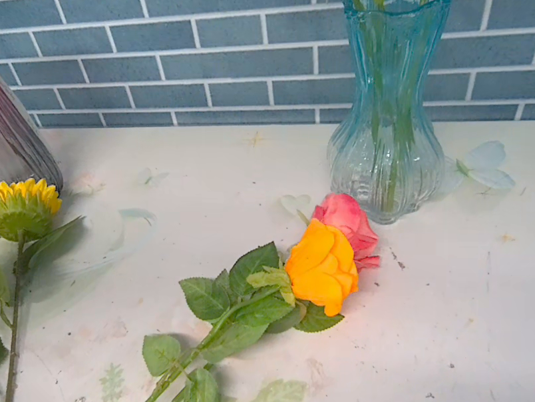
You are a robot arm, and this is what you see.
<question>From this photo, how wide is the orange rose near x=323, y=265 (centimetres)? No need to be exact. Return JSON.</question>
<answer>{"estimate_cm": 6}</answer>
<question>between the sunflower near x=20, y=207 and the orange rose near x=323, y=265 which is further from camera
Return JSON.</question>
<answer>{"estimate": "sunflower"}</answer>
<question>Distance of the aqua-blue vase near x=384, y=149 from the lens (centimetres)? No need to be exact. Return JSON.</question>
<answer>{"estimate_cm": 41}</answer>
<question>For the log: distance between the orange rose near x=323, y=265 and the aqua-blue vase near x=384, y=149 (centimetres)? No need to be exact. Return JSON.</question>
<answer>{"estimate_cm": 13}</answer>
